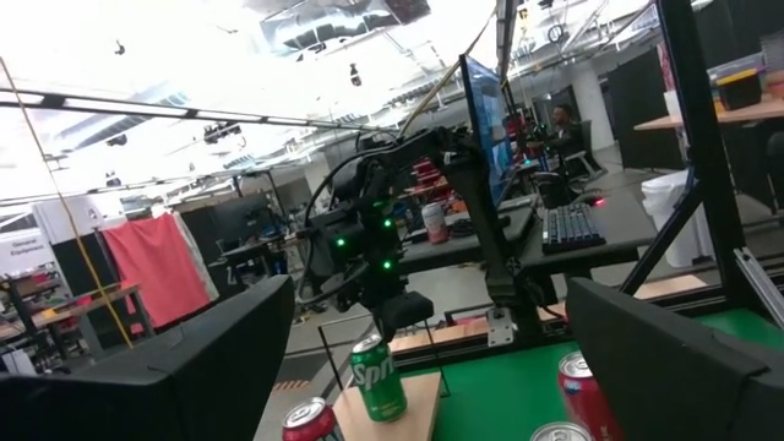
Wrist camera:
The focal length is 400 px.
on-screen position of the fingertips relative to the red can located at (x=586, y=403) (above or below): above
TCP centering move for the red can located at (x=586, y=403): 20.2 centimeters right, 28.3 centimeters down
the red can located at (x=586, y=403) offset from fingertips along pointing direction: 24.9 centimeters
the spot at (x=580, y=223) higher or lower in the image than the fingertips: higher
